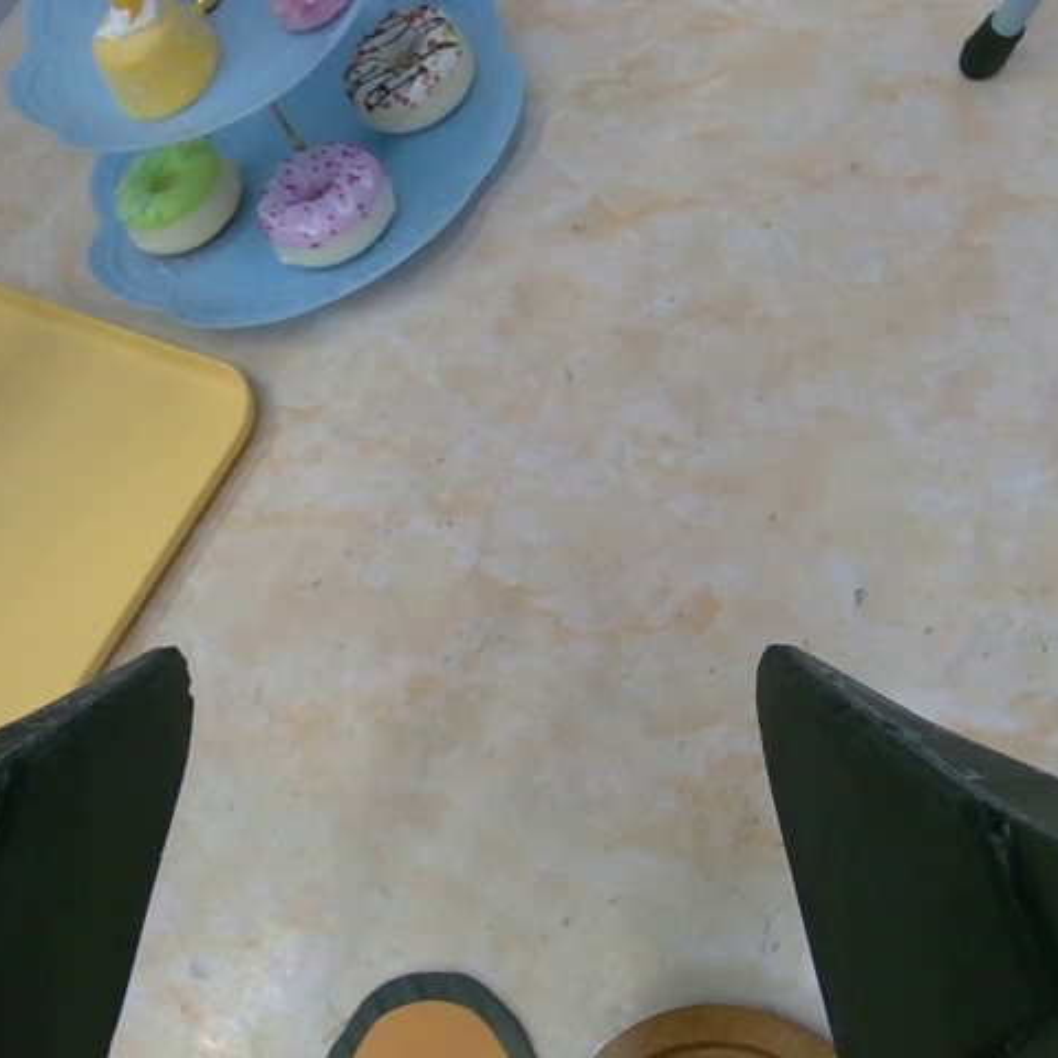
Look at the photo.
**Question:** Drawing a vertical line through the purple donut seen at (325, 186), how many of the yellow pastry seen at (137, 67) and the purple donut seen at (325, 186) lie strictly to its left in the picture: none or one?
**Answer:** one

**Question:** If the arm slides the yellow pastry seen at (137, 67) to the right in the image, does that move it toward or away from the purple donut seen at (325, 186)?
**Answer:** toward

